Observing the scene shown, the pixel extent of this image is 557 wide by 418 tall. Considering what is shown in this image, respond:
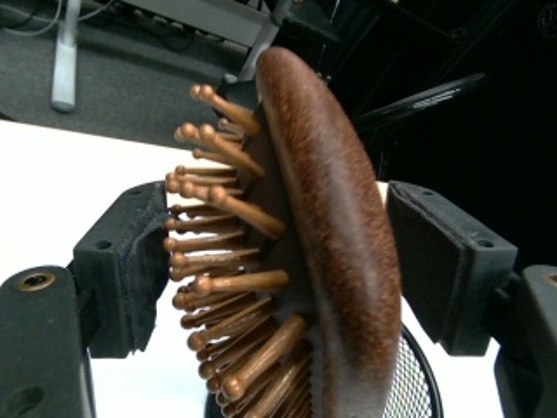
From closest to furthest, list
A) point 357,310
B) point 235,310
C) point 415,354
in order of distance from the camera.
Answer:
1. point 357,310
2. point 235,310
3. point 415,354

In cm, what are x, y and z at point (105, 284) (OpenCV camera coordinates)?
(-3.5, 1.5, 7.4)

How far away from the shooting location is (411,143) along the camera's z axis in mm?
1444

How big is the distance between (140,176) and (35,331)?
29.8cm

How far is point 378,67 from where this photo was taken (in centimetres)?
135.3

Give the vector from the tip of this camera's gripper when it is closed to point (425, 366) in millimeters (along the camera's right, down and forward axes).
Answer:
(74, 79, 88)

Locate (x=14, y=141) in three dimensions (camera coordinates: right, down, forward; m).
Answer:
(-0.214, -0.054, 0.290)

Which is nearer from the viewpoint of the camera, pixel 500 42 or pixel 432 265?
pixel 432 265

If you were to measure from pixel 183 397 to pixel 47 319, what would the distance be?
18.6cm

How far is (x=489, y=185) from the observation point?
122.6 centimetres

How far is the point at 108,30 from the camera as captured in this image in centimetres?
160.8

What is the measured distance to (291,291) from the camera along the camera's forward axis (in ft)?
0.244

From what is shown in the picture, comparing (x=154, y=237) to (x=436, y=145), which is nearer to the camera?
(x=154, y=237)

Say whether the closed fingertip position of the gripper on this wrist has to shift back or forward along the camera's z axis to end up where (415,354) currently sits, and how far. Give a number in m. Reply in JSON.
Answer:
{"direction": "forward", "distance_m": 0.092}

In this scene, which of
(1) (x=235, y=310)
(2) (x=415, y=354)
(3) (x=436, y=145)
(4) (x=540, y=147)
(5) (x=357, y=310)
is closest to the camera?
(5) (x=357, y=310)

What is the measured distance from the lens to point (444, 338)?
3.29 inches

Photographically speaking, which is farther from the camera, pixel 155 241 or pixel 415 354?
pixel 415 354

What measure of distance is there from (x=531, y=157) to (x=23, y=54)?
166.8 centimetres

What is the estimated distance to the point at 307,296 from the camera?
0.071 metres

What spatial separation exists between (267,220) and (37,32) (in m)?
1.692

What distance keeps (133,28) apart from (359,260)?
198.6cm

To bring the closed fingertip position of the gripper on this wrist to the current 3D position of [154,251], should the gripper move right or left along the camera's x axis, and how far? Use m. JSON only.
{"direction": "left", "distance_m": 0.031}

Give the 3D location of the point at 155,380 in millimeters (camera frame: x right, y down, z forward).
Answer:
(-73, 101, 218)

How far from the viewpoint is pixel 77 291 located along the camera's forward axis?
74 millimetres

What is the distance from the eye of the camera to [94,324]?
0.074 metres

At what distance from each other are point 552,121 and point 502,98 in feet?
0.523

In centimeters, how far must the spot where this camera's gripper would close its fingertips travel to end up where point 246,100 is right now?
87.5
